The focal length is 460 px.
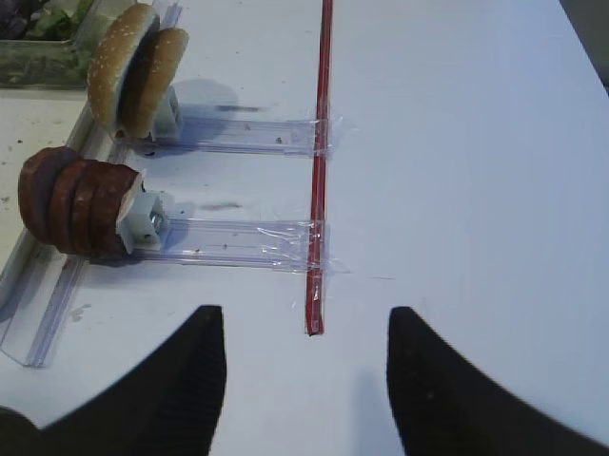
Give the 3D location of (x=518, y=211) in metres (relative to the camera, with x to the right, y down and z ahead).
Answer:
(0.161, -0.002, 0.357)

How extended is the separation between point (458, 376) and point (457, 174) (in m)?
0.316

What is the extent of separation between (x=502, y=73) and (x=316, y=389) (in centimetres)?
35.4

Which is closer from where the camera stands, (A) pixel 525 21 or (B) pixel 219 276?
(B) pixel 219 276

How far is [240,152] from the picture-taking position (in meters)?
0.390

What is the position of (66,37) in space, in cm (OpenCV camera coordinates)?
(-21.9, -16.1, 42.7)

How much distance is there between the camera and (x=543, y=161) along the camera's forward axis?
0.387 metres

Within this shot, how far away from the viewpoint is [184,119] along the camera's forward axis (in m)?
0.412

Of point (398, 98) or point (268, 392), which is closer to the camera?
point (268, 392)

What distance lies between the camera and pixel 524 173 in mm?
379

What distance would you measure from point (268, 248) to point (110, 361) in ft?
0.403

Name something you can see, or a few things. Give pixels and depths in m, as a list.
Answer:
- red strip (319,170): 0.379 m

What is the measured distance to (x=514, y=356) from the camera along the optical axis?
0.290 m

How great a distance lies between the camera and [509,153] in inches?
15.47

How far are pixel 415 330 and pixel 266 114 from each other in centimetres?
34.2

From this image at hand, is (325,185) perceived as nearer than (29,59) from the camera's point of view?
Yes

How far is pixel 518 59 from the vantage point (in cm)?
47.0

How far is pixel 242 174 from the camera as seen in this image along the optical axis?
37.6 centimetres
